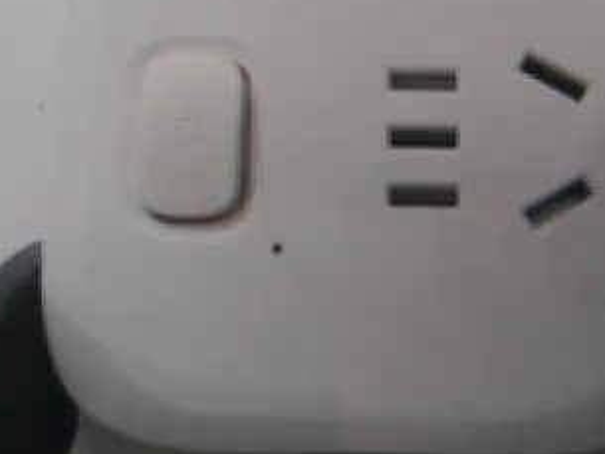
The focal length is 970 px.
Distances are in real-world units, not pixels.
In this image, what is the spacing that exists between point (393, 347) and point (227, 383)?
0.02 metres

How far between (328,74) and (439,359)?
0.03 m

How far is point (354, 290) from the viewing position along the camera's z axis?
103mm

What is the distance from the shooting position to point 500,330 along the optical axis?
102 mm

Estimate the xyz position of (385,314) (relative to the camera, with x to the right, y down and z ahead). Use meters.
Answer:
(0.009, 0.009, 0.103)

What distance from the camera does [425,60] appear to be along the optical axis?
0.11 m

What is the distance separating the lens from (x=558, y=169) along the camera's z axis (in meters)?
0.10

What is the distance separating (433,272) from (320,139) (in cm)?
1.9

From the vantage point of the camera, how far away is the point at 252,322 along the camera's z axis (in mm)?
104

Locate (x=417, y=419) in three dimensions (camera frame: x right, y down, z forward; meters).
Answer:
(0.012, 0.019, 0.102)

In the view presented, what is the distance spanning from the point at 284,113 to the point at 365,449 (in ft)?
0.12

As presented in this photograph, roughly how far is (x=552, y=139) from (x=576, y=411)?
0.091 feet

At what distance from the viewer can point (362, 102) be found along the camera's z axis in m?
0.10

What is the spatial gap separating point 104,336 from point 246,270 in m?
0.02

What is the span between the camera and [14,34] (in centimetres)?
14.2

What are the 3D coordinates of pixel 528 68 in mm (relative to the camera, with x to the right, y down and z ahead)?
(25, -17, 106)

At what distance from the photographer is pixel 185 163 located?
0.11m

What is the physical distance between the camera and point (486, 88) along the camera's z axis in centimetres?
10.5
